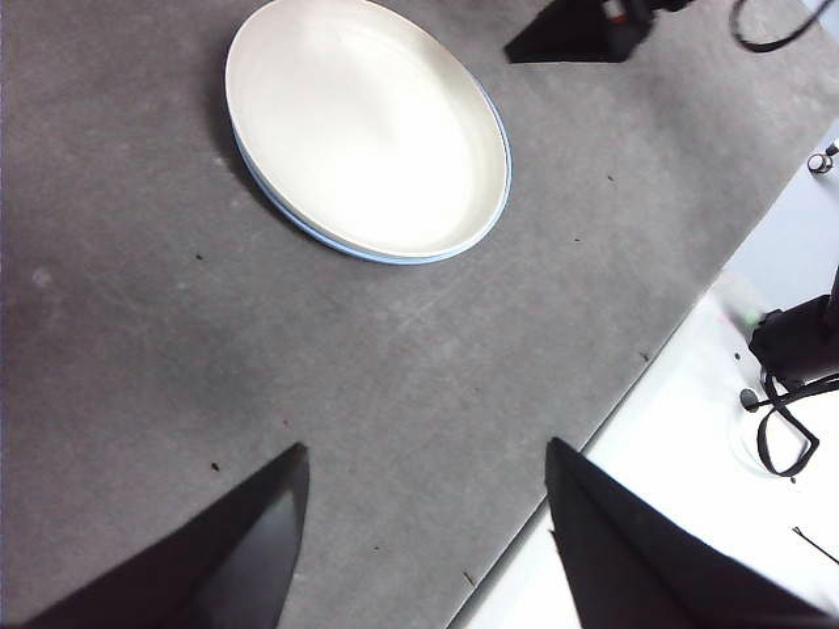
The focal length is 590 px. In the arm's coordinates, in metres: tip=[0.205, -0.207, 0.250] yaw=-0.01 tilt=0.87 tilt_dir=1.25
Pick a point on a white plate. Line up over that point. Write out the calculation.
White plate: pixel (371, 134)
Going straight down, the gripper lands at: (285, 549)
Gap right in the image ≈ 0.031 m
Gap up in the image ≈ 0.282 m
Image right, in the arm's axes = (cos(yaw), sin(yaw)) = (cos(-0.01), sin(-0.01)) = (1.000, -0.010)
Image up, in the arm's axes = (-sin(yaw), cos(yaw)) = (0.010, 1.000)
Move = gap right · image right + gap up · image up = 0.031 · (1.000, -0.010) + 0.282 · (0.010, 1.000) = (0.034, 0.282) m
Goal = tip + move = (0.205, -0.207) + (0.034, 0.282) = (0.239, 0.075) m
Distance to move = √(0.034² + 0.282²) = 0.284 m
Lined up before the move (within 0.02 m)? 0.284 ≥ 0.02, so no
